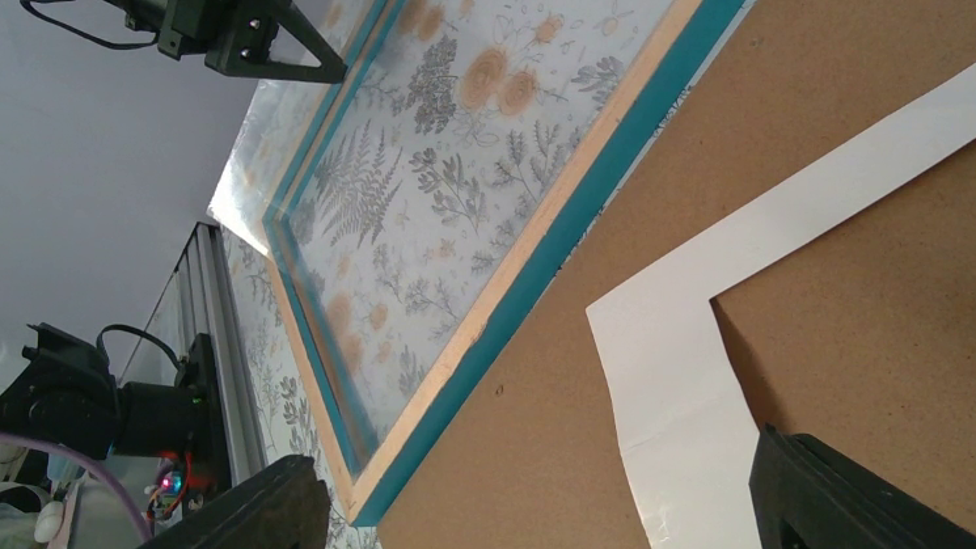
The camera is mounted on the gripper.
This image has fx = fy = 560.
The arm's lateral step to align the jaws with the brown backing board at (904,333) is 10.2 cm to the right.
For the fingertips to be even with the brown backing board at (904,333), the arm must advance 6.7 cm.
